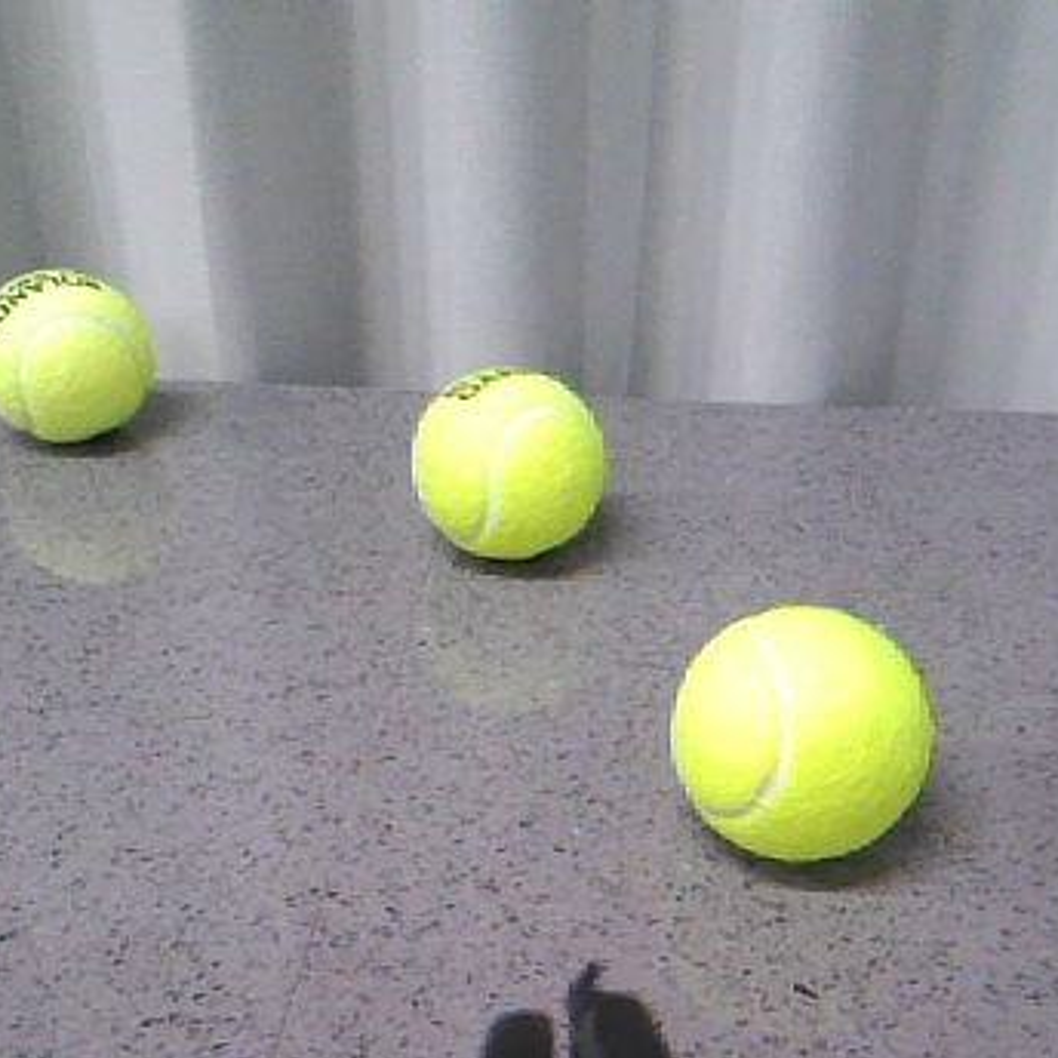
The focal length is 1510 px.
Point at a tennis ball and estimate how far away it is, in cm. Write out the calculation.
Position in the image: (804, 724)
Endpoints: (672, 733), (933, 733)
Apparent size = 933 - 672 = 261 px
True size ≈ 6.6 cm
Depth = focal length · true size / apparent size = 1510 · 6.6 / 261 = 38.2 cm
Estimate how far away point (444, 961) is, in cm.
37.1
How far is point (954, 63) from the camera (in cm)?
61.4
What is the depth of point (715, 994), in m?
0.362
